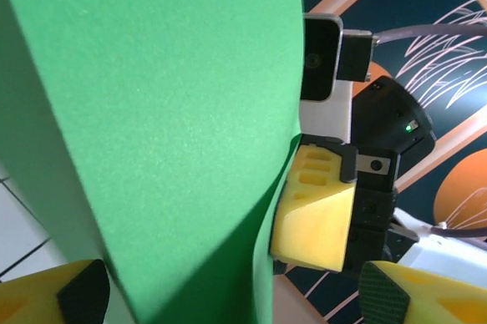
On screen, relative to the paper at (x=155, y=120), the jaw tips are lower.
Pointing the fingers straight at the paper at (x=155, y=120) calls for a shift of 1.7cm left and 4.7cm up.
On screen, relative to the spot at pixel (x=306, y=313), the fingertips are higher.
